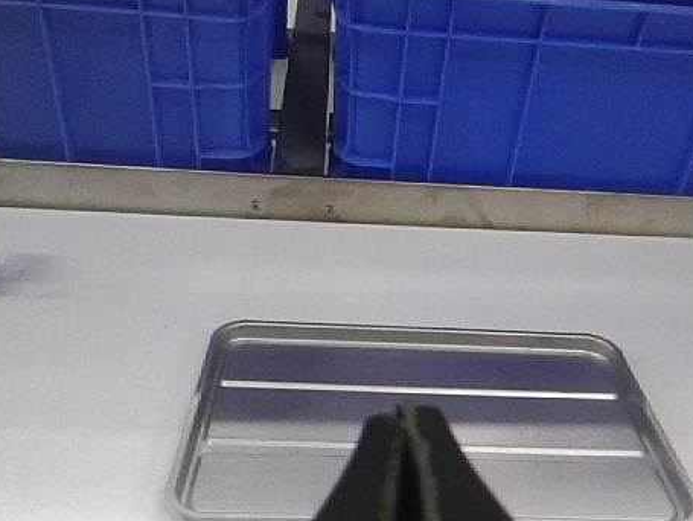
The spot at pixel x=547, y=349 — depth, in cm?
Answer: Roughly 44.6 cm
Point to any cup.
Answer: I don't see any cup in this image.
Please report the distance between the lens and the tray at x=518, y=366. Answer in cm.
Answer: Roughly 43.0 cm
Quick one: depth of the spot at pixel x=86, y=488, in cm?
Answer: Roughly 34.2 cm
